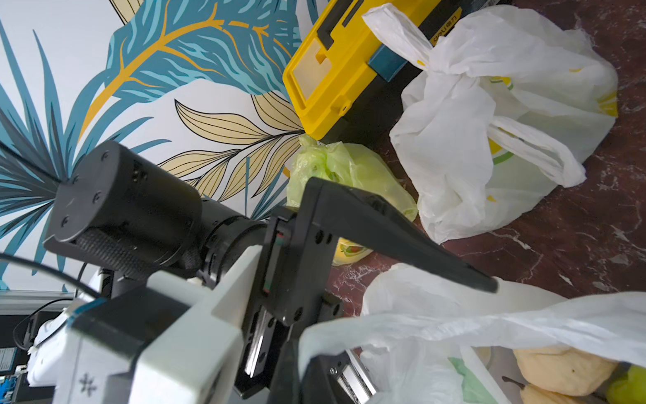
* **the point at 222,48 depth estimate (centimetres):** 52.2
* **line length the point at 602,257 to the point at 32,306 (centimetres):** 96.3
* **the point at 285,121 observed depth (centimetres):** 67.6
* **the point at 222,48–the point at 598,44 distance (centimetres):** 56.3
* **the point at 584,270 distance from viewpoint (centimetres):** 34.8
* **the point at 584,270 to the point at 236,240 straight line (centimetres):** 39.2
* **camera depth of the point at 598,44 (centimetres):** 37.8
